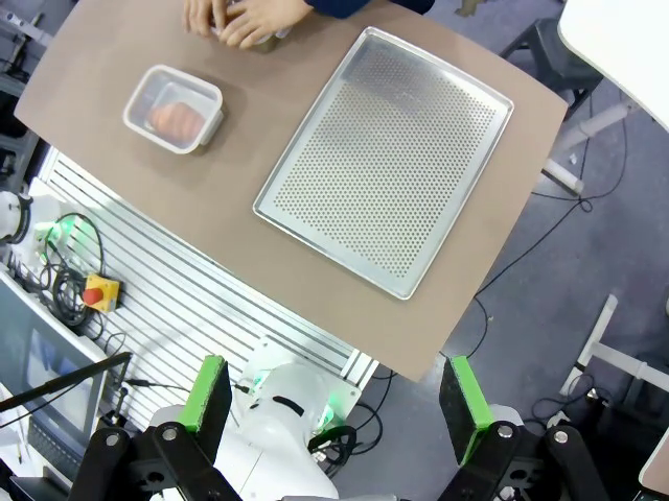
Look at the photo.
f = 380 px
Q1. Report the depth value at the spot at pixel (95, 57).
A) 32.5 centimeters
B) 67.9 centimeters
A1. B

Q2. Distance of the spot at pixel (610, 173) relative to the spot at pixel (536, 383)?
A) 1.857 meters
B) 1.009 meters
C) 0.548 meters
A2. B

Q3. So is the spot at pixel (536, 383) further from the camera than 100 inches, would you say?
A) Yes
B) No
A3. B

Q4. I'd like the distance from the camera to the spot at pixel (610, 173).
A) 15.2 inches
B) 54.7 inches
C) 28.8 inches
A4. B

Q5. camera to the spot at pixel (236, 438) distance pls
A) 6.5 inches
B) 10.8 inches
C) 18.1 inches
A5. C

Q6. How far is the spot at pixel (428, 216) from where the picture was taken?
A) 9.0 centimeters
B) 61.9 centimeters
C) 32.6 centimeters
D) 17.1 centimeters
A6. B

